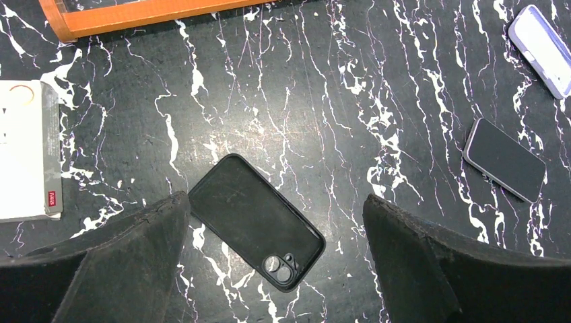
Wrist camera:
required jaw opening for the phone case at [256, 219] = 76 millimeters
the phone case at [256, 219] z-depth = 309 millimeters
the white-and-lavender case at [541, 39]/the white box closer to camera = the white box
